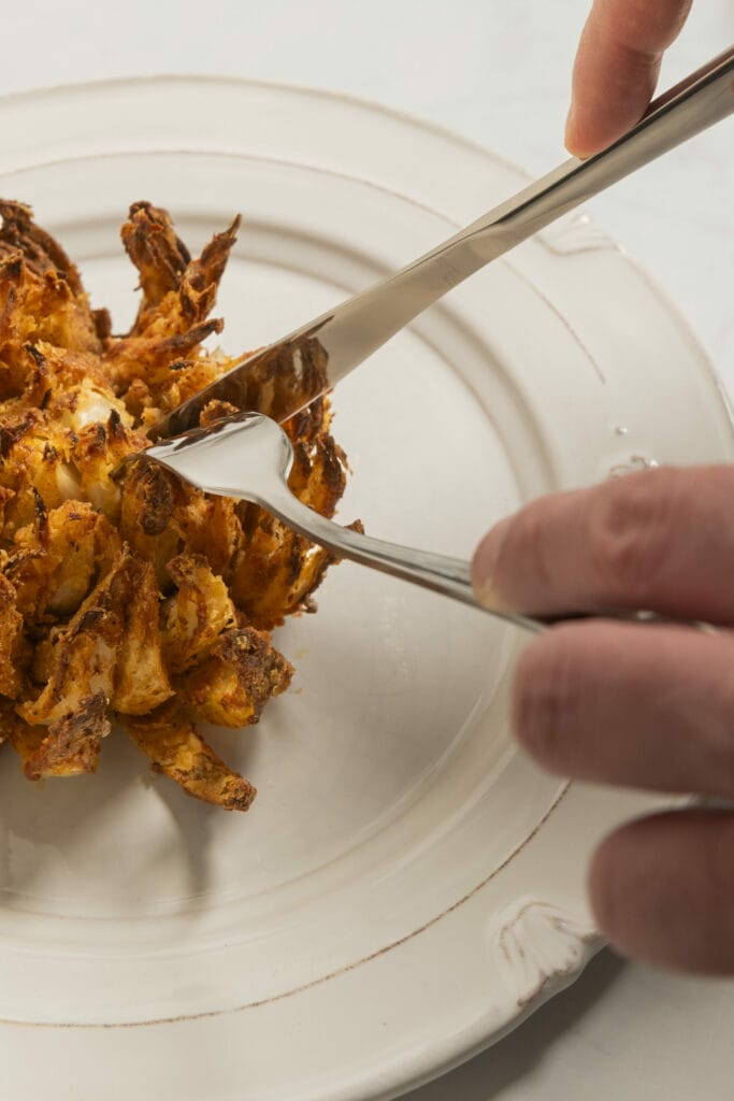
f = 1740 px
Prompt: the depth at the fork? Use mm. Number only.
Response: 315

